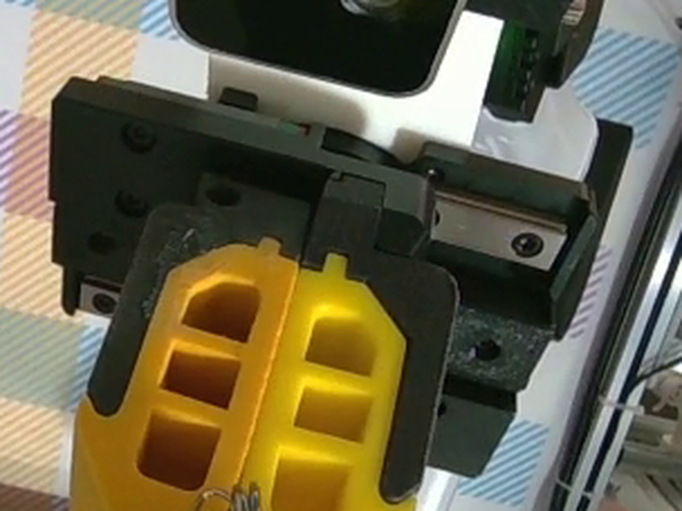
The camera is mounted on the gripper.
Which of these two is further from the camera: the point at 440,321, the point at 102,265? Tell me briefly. the point at 102,265
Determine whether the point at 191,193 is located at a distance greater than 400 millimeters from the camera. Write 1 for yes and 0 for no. 0
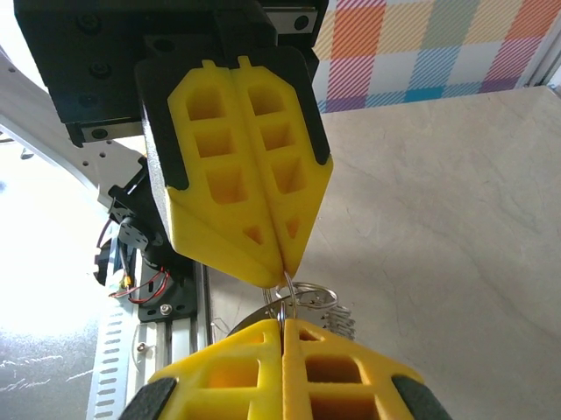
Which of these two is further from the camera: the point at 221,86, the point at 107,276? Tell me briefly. the point at 107,276
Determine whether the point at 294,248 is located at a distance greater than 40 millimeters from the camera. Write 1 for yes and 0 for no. 1
